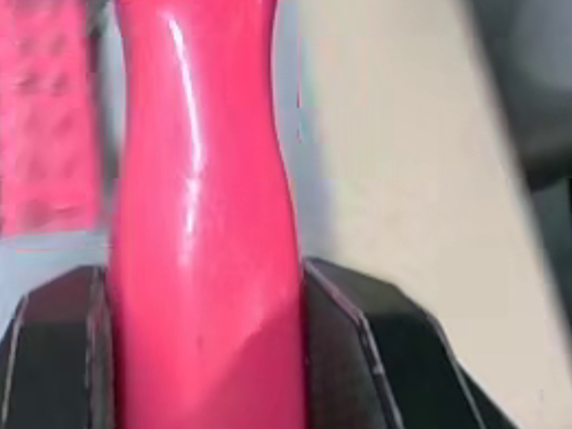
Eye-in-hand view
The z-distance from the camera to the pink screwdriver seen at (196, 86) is 91mm.
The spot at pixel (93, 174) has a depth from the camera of 128mm.
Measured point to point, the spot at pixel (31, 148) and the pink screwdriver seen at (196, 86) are 46mm apart.
